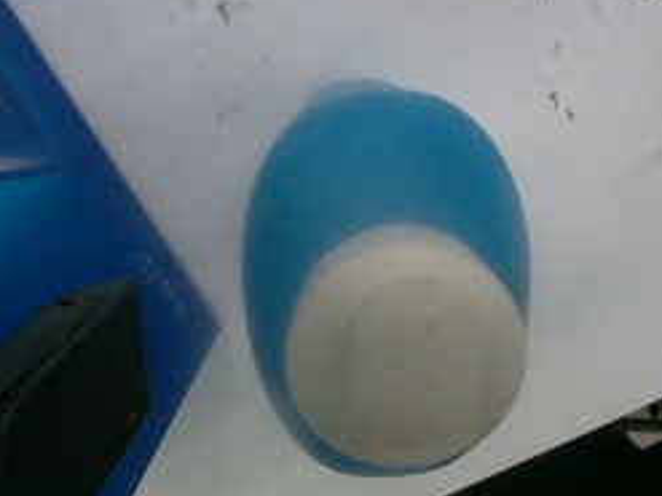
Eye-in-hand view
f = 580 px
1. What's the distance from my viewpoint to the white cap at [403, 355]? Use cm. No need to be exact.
The depth is 7 centimeters.
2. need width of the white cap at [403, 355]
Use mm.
Probably around 30 millimeters.
